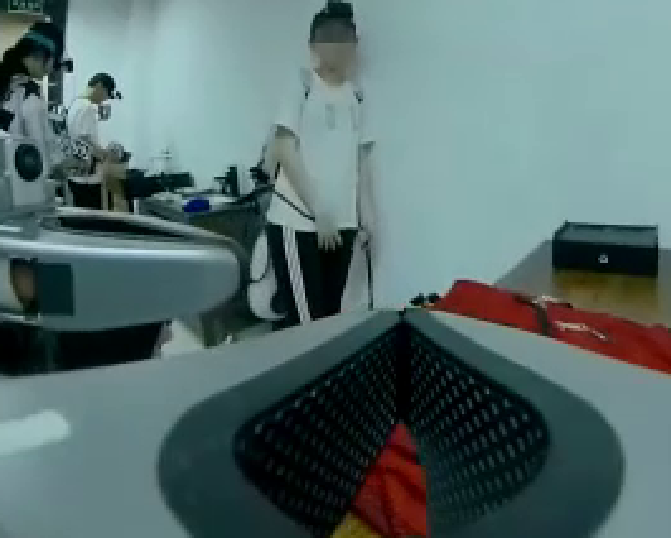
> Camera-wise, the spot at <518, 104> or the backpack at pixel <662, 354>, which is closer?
backpack at pixel <662, 354>
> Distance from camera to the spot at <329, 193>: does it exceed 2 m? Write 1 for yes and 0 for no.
0
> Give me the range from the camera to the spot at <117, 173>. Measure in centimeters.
264.9
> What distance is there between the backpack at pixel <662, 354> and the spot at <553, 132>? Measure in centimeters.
74.9
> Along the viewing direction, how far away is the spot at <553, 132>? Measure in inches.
34.7
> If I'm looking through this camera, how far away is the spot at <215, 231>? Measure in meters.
1.854
